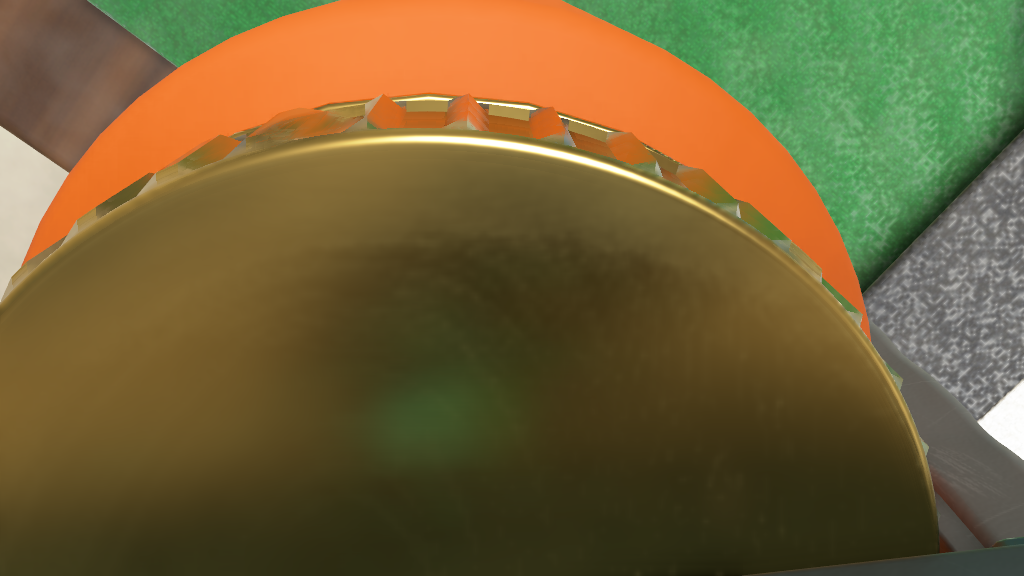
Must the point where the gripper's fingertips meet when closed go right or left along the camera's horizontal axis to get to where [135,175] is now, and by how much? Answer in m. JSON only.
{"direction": "left", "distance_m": 0.029}

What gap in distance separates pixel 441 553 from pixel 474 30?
51 millimetres

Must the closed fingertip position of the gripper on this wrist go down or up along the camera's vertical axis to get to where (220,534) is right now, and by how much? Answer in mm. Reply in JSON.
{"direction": "down", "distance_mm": 17}

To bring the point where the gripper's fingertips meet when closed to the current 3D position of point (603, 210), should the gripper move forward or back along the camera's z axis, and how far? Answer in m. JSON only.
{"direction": "back", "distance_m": 0.142}

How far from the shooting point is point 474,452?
7.3 cm

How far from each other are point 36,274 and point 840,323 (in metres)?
0.063

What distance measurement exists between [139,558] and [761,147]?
7.4 cm

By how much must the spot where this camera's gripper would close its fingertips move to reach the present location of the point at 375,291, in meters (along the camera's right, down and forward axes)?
(-0.001, -0.004, -0.140)

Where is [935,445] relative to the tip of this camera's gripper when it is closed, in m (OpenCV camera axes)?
(0.063, 0.016, -0.097)

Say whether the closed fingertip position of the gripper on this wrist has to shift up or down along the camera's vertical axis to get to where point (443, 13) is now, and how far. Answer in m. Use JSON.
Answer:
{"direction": "up", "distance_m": 0.033}

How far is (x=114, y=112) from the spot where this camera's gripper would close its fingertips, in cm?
39.8

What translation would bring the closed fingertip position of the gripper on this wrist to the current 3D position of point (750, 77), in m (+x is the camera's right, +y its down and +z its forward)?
(0.150, -0.129, 0.307)

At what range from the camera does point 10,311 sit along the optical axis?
0.067 metres

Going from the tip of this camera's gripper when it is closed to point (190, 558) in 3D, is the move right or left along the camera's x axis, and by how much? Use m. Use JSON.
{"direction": "left", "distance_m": 0.018}

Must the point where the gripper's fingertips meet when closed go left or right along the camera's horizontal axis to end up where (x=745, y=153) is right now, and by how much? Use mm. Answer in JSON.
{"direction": "right", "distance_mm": 35}

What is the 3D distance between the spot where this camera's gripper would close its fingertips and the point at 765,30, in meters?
0.370

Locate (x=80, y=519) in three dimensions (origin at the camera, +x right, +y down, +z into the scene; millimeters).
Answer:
(-36, 20, 74)

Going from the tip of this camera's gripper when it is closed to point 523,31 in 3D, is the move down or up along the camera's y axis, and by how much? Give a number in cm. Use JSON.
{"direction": "up", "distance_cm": 3.1}

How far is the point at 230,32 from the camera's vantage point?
0.497 m

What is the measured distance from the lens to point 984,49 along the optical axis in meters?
0.513
